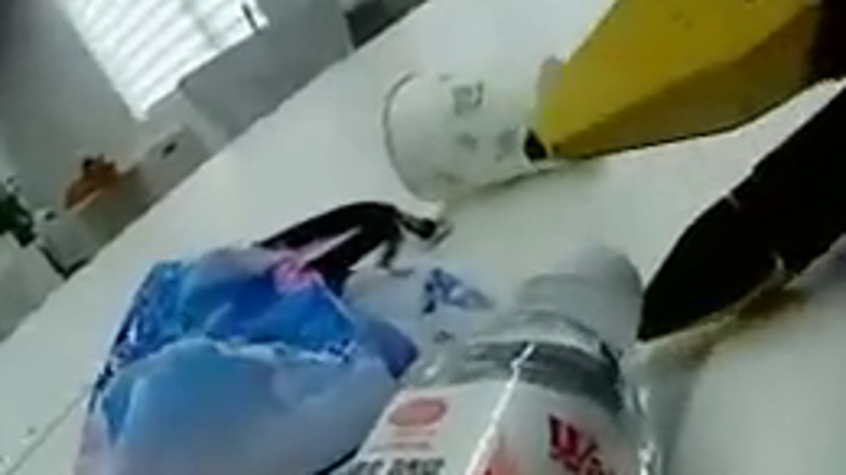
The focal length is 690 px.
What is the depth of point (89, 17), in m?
4.19
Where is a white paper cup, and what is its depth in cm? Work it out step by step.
Position in the image: (453, 125)
Edge pixels: (456, 76), (469, 189)
Size in pixels = √((469 − 456)² + (189 − 76)²) = 114 px
Real size ≈ 5.7 cm
Distance = focal length × real size ÷ size in pixels = 690 × 5.7 ÷ 114 = 34.5 cm
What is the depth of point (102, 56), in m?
4.41
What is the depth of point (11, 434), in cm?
50.3
